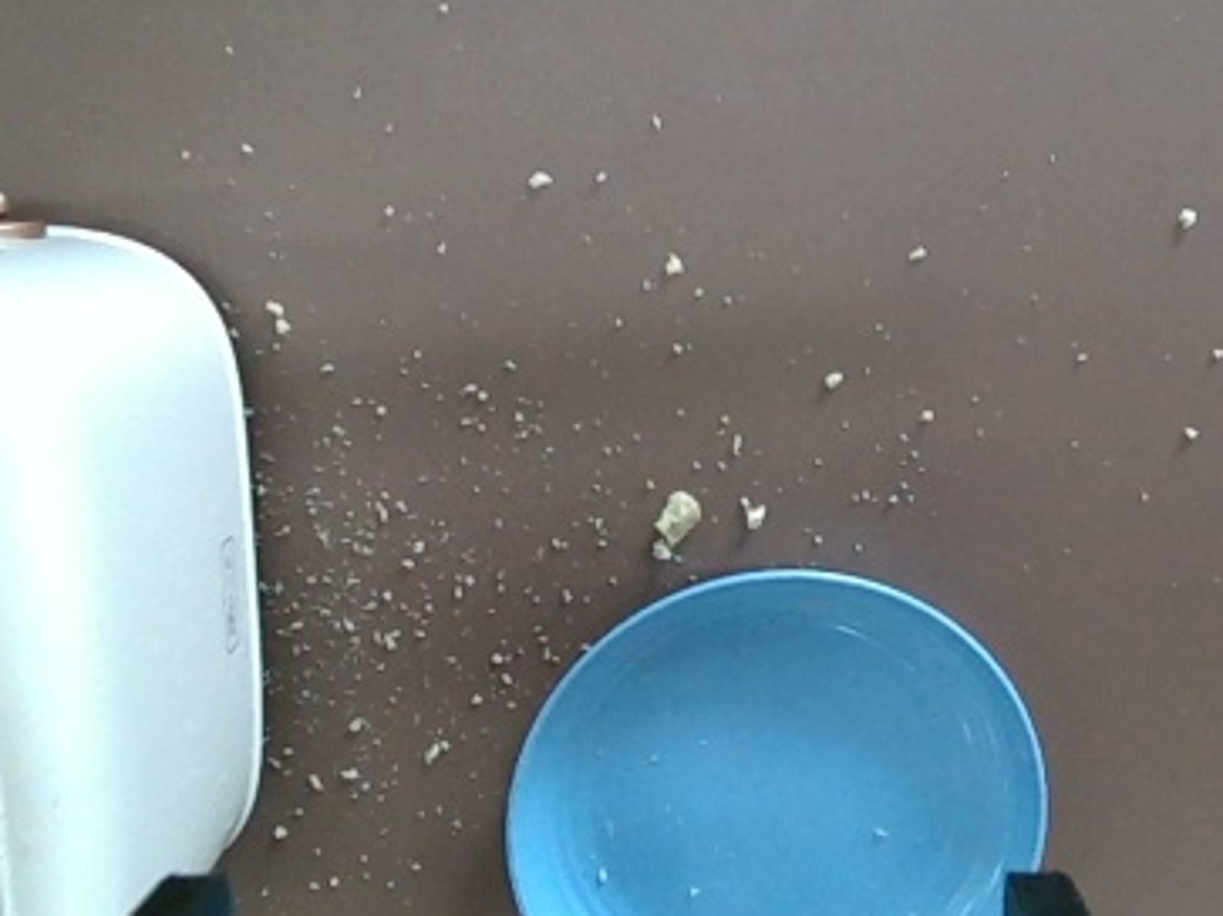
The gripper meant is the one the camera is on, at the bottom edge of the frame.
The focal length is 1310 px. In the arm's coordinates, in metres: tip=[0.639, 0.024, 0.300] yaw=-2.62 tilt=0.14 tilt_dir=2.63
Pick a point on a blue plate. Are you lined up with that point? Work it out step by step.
Blue plate: pixel (779, 799)
Spot straight below the gripper: (613, 406)
Offset right in the picture ≈ 0.058 m
Offset up in the picture ≈ -0.151 m
Picture right, in the arm's axes = (cos(yaw), sin(yaw)) = (cos(-2.62), sin(-2.62)) = (-0.867, -0.498)
Picture up, in the arm's axes = (-sin(yaw), cos(yaw)) = (0.498, -0.867)
Move = offset right · picture right + offset up · picture up = 0.058 · (-0.867, -0.498) + (-0.151) · (0.498, -0.867) = (-0.125, 0.102) m
New position = tip + move = (0.639, 0.024) + (-0.125, 0.102) = (0.514, 0.126) m
Distance to move = √((-0.125)² + 0.102²) = 0.161 m
Lined up (within 0.02 m)? 0.161 ≥ 0.02, so no
